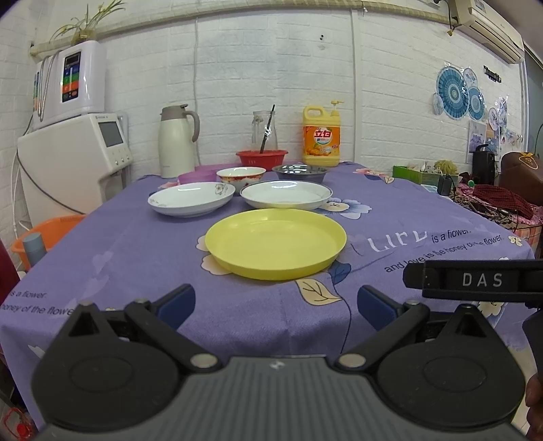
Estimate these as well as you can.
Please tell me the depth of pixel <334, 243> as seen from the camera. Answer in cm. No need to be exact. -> 32 cm
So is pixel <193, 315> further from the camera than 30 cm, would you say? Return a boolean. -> false
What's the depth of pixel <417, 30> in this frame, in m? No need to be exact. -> 0.87 m
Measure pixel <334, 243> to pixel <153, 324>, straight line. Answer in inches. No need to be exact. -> 11 in
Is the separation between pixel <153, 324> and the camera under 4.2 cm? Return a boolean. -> false
